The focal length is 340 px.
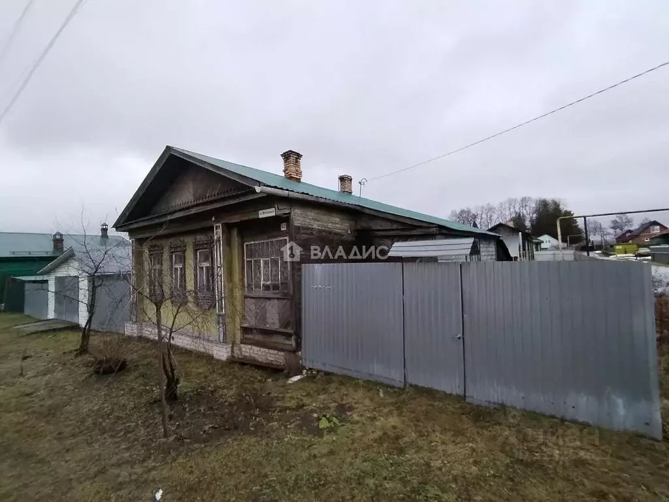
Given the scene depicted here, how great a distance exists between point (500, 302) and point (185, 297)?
16.2ft

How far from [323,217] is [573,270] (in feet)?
15.3

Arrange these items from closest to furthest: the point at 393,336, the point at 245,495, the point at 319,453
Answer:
the point at 245,495, the point at 319,453, the point at 393,336

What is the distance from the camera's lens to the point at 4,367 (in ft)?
25.6

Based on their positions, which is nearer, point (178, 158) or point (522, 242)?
point (178, 158)

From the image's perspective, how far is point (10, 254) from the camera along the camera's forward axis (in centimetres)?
2412

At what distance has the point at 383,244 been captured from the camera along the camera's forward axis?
8.10 meters

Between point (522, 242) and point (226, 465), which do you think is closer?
point (226, 465)

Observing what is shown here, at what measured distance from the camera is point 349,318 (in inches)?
227

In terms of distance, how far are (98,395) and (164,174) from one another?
5.71 meters

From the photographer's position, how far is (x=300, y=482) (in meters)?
3.05

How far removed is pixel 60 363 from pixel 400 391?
8.09 meters

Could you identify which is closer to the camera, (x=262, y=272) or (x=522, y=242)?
(x=262, y=272)

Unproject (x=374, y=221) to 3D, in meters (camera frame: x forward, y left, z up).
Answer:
(8.05, -0.95, 0.70)

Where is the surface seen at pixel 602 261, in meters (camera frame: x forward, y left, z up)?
(3.64, -2.89, -0.12)

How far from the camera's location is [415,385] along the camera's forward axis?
4.98 m

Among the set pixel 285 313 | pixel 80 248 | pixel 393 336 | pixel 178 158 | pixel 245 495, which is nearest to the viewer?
pixel 245 495

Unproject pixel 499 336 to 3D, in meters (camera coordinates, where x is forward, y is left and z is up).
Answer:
(4.24, -2.08, -1.08)

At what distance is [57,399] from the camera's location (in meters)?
5.62

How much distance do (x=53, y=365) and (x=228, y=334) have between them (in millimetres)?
4292

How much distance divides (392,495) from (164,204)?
937 centimetres

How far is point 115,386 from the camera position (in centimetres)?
612

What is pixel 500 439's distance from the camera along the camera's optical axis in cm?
355
